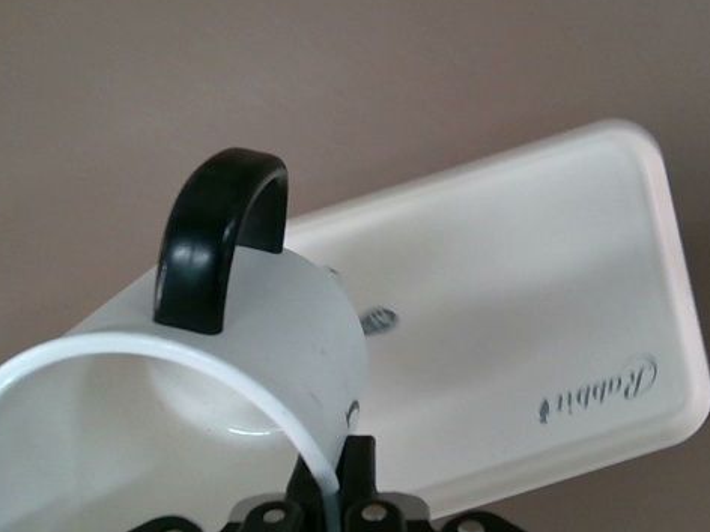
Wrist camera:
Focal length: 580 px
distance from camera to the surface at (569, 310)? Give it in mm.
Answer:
About 380 millimetres
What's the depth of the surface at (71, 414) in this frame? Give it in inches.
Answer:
About 6.6 inches
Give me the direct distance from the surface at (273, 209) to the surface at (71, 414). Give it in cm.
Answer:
About 8.1 centimetres
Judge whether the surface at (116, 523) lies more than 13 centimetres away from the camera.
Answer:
Yes
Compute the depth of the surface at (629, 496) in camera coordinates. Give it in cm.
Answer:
About 40.5 centimetres
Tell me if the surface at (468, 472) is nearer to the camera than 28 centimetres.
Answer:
No
